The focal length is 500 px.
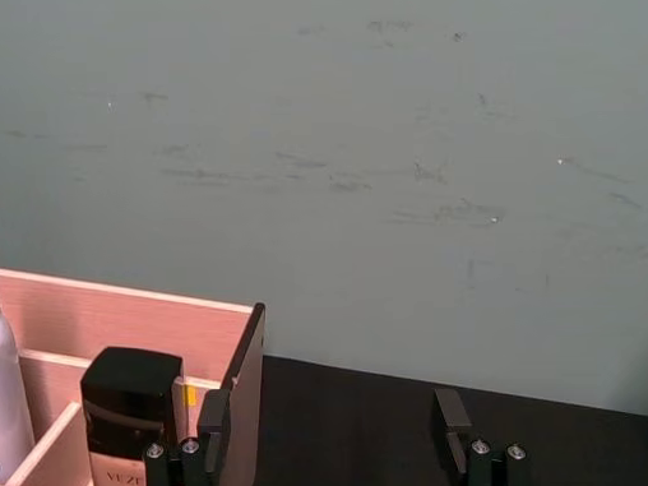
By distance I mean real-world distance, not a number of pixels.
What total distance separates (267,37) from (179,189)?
0.142m

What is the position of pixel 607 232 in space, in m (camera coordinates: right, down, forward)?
(0.220, -0.008, 0.394)

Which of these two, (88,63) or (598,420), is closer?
(88,63)

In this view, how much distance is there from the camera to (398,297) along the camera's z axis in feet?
1.433

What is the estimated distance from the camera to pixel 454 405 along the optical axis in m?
0.154

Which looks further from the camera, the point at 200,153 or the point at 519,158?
the point at 200,153

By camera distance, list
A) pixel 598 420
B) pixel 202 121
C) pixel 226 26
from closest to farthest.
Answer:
pixel 226 26, pixel 202 121, pixel 598 420

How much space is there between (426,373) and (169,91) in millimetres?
331

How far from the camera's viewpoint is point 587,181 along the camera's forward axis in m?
0.380

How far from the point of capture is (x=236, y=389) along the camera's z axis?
0.228m

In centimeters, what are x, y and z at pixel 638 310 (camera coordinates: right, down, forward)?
(25.9, 5.6, 41.9)

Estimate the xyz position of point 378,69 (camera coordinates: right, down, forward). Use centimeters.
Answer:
(3.9, -12.4, 36.2)

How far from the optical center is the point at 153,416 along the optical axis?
20.7 centimetres

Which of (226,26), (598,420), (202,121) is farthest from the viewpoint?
(598,420)

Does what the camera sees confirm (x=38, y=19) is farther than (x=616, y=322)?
No

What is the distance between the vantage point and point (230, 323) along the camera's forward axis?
28.3 cm

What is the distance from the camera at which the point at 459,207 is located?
398 millimetres

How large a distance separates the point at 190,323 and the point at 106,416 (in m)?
0.084

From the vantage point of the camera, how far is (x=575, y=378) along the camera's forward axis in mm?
453

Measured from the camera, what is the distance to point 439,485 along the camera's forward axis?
0.348 meters

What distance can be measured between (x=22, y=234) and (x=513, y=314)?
0.446 m

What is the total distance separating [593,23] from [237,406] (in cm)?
32.8

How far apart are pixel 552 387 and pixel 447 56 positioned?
307 millimetres
